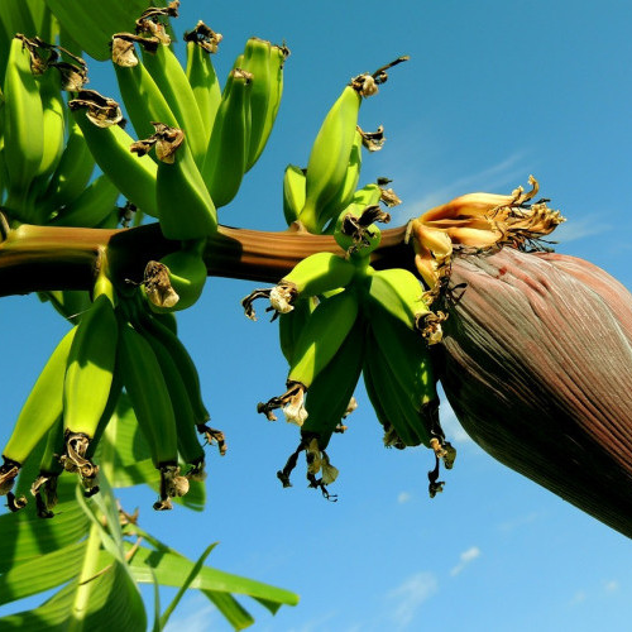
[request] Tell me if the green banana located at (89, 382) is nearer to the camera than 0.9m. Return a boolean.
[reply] True
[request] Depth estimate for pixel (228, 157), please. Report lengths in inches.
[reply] 29.2in
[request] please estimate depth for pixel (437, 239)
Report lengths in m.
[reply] 0.723m
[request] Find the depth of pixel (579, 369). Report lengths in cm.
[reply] 66.6cm
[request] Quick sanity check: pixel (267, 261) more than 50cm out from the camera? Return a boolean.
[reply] True
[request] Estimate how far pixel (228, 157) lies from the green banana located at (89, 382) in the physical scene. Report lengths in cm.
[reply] 15.6cm
